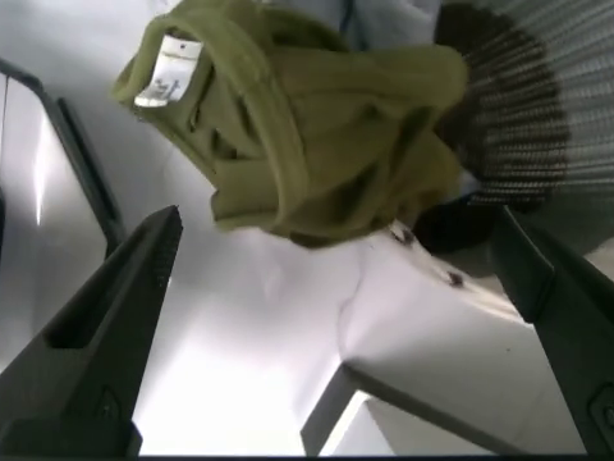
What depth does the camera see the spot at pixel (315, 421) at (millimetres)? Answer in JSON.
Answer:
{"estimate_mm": 706}
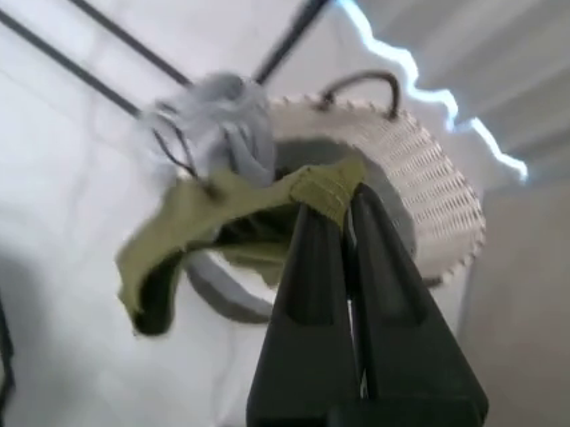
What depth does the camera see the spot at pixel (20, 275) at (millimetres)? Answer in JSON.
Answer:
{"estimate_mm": 823}
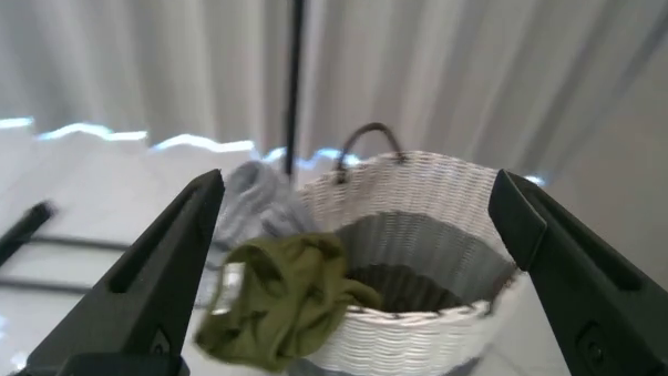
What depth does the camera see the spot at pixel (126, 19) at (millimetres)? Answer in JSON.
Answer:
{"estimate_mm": 1122}
